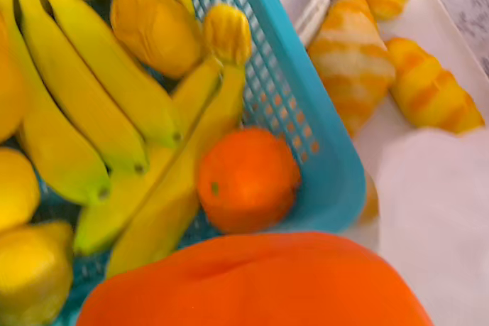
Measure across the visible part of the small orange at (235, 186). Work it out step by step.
Actual size ≈ 6.6 cm
Opposite edges: (201, 203), (294, 159)
Size in the image = √((294 − 201)² + (203 − 159)²) = 103 px
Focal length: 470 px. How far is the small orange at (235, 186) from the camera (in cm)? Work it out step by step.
Depth = focal length × actual size ÷ size in the image = 470 × 6.6 ÷ 103 = 30.1 cm
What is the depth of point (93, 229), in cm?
29.1
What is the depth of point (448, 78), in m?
0.433
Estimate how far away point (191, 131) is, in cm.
34.5
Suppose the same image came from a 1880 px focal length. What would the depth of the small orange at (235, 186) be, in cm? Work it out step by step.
Depth = focal length × actual size ÷ size in the image = 1880 × 6.6 ÷ 103 = 120.5 cm
